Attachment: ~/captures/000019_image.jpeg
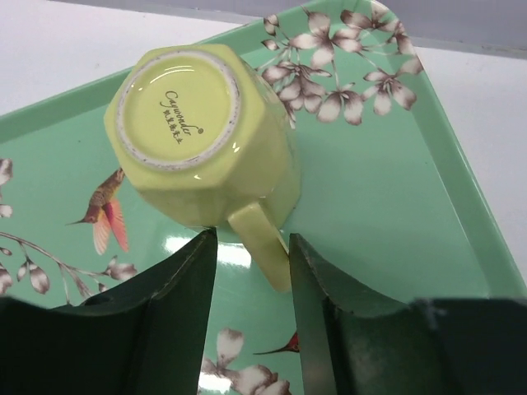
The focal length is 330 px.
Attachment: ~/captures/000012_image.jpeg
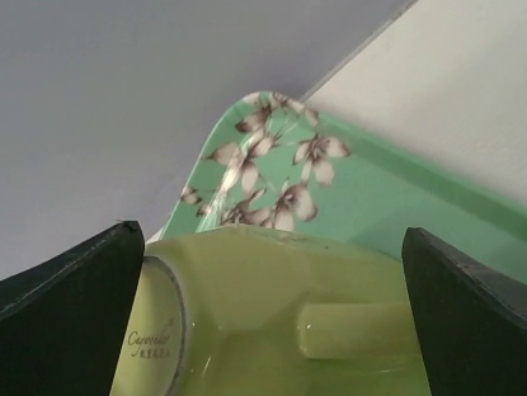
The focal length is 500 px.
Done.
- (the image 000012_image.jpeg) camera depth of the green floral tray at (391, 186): 9.0 inches.
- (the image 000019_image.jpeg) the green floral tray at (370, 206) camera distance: 8.3 inches.
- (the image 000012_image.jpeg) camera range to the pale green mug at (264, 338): 5.0 inches.
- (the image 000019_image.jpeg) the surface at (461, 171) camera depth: 7.8 inches.
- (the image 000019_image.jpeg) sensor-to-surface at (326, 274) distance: 3.7 inches.
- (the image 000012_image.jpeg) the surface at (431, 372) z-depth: 4.7 inches.
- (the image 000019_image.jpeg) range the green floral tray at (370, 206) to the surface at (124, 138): 6.1 inches.
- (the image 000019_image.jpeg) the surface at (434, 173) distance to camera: 8.2 inches.
